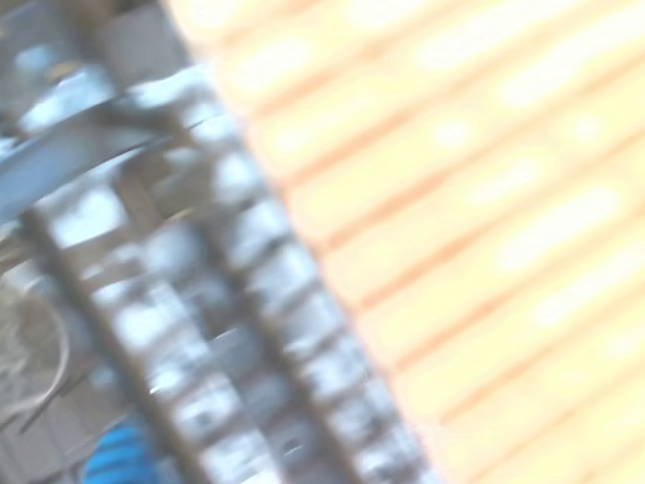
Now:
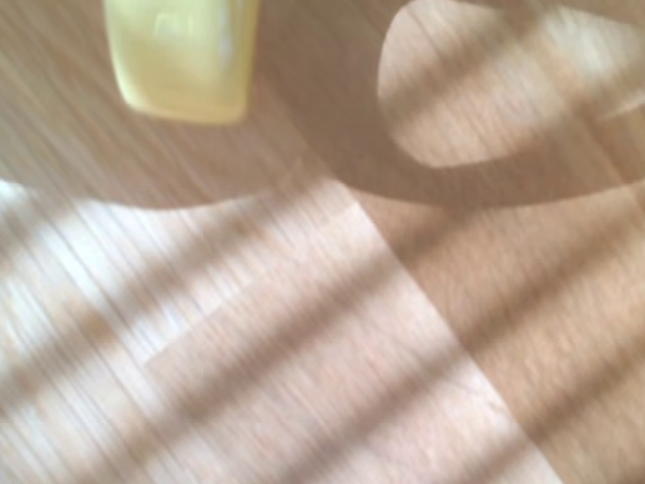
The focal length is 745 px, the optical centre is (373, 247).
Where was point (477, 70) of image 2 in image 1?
out of view
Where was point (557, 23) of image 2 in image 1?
out of view
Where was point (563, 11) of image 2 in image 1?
out of view
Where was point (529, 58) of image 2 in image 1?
out of view
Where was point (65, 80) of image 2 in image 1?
out of view
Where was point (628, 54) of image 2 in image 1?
out of view
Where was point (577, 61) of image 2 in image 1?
out of view
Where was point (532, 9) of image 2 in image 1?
out of view
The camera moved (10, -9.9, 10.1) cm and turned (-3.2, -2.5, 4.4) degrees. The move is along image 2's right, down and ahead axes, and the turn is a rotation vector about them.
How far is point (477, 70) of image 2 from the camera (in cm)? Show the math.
Same point in image 1: out of view, so can't triangulate
Estimated depth ≈ 15.0 cm
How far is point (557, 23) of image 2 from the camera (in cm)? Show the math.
Same point in image 1: out of view, so can't triangulate
Estimated depth ≈ 15.2 cm
